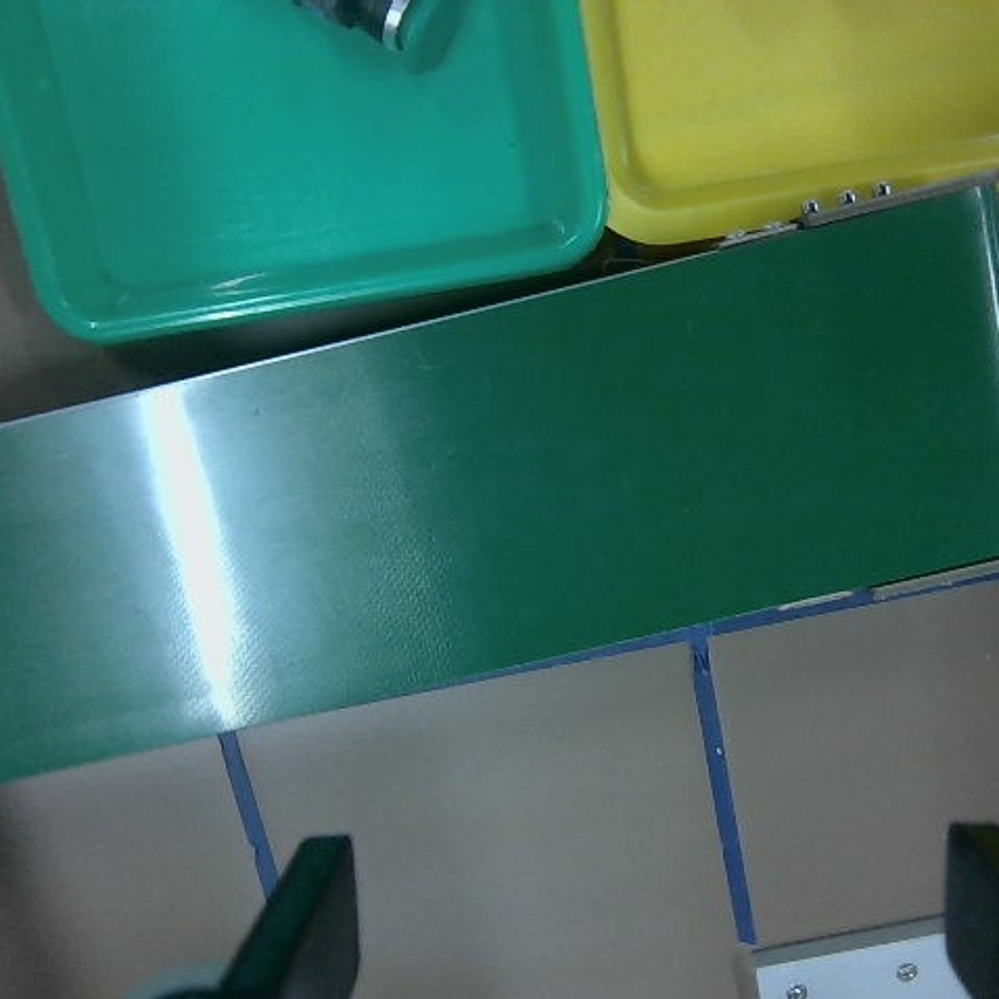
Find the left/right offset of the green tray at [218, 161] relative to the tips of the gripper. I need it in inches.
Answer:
6.7 in to the left.
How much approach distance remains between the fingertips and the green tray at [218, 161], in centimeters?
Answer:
Approximately 29.3 cm.
